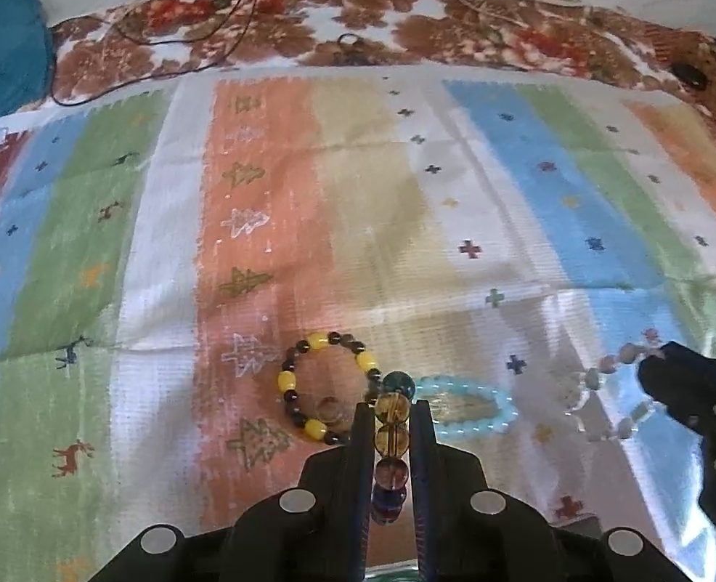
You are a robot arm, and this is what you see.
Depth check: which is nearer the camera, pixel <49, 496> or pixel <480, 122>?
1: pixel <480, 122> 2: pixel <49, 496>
2: pixel <49, 496>

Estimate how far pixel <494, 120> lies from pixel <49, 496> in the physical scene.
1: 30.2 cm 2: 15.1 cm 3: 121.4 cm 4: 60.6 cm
4: 60.6 cm

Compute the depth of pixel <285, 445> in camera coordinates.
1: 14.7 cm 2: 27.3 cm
2: 27.3 cm

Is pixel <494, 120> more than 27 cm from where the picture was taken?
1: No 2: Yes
2: Yes

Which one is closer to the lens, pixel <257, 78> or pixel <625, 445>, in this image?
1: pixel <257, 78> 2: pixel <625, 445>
2: pixel <625, 445>

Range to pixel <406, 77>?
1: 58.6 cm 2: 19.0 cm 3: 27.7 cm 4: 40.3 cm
1: 58.6 cm

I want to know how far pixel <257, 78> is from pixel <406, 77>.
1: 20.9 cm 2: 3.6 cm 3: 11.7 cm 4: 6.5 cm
1: 20.9 cm

